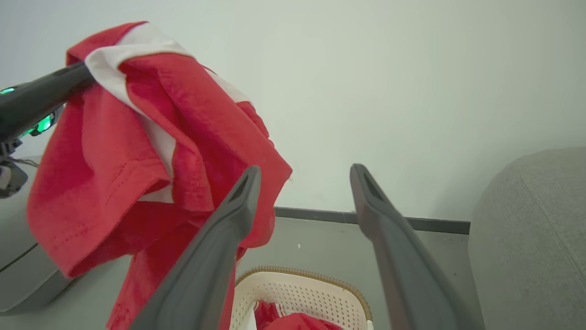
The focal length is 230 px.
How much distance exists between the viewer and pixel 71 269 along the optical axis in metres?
0.112

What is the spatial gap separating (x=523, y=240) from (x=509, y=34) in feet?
1.011

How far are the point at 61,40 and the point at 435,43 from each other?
1068 millimetres

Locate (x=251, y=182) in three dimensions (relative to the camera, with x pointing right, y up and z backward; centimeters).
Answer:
(-1.8, -0.9, -9.9)

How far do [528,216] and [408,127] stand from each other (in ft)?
0.855

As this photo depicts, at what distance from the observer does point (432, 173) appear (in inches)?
20.69

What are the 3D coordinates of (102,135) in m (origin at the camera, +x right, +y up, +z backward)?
(-0.105, 0.015, -0.122)

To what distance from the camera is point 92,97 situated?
0.439ft

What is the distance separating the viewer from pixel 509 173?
1.099 ft

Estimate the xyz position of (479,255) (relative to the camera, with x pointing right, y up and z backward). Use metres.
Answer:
(0.312, -0.157, -0.377)

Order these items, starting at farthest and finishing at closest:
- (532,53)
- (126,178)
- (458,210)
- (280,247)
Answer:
(280,247), (458,210), (532,53), (126,178)

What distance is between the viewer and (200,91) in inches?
5.65

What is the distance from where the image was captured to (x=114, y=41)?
13.2 centimetres

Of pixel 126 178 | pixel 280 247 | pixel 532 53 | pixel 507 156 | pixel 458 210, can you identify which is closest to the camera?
pixel 126 178

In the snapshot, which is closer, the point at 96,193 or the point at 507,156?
the point at 96,193

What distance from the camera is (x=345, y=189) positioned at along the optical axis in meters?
0.650

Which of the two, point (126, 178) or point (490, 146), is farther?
point (490, 146)

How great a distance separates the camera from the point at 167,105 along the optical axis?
13.9cm

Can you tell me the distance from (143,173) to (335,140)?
493 millimetres

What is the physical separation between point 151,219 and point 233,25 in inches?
19.19

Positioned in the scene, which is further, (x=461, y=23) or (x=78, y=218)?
(x=461, y=23)

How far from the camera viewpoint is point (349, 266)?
0.604 m

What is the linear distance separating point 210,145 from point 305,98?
16.19 inches
